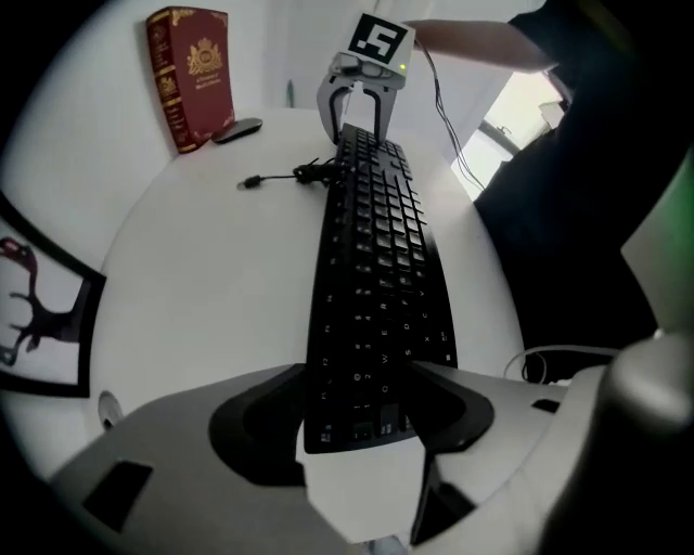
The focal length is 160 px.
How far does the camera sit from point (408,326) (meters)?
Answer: 0.112
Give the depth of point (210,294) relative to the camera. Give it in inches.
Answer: 4.6
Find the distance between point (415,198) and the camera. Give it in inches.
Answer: 5.8
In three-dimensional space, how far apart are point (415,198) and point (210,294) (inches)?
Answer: 8.2
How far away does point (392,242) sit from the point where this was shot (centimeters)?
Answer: 12.9
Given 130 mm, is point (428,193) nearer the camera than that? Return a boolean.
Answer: False
